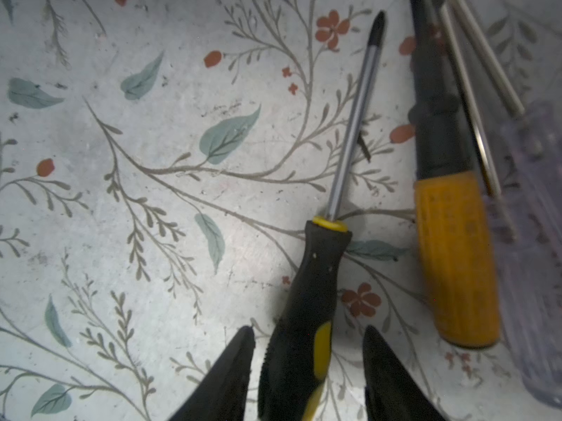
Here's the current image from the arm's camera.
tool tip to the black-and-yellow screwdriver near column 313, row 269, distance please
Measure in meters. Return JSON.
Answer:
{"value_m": 0.029}
